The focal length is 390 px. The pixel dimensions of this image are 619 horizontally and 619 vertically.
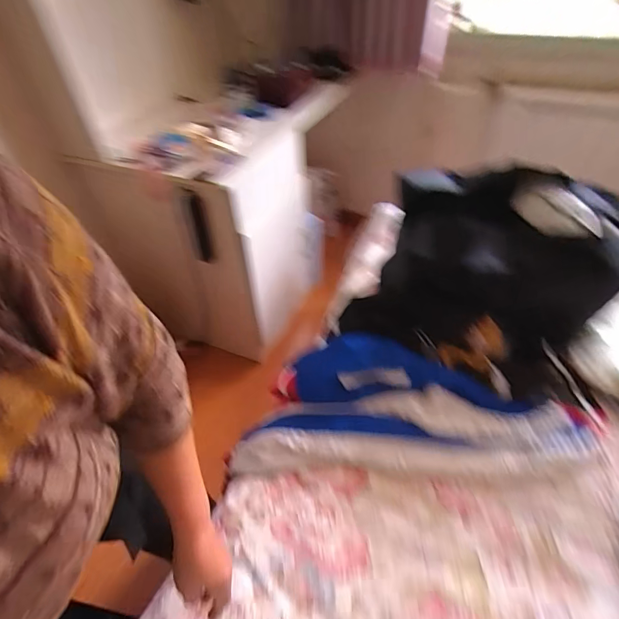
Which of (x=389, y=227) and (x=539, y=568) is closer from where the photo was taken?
(x=539, y=568)

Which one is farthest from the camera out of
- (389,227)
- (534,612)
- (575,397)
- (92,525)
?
(389,227)

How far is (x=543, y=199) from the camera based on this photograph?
2.565 ft

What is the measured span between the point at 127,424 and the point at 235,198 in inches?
29.79

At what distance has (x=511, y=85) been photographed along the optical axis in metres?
1.398

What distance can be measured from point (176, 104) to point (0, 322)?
1.470m

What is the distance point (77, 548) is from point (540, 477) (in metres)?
0.761

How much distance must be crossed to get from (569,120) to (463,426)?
1.289m

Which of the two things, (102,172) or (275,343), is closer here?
(102,172)

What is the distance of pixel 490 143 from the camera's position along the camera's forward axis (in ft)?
5.259

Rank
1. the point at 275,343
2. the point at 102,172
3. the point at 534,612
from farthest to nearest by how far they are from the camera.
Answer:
the point at 275,343 → the point at 102,172 → the point at 534,612

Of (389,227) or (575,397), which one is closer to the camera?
(575,397)

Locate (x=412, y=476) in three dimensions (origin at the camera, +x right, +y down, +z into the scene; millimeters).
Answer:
(193, 314, 737)

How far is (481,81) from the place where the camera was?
4.652 feet

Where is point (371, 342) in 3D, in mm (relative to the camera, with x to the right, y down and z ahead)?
(131, 70, 832)

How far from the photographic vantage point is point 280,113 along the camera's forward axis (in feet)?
4.181

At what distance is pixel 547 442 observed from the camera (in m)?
0.755

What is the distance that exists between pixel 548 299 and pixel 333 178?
1.258 metres

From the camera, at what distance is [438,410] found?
76.8 cm

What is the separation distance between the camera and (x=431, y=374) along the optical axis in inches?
31.23

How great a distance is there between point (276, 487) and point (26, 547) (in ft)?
1.887

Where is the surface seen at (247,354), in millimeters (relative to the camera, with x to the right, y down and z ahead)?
(-245, 180, 1558)

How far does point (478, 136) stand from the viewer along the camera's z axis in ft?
5.242
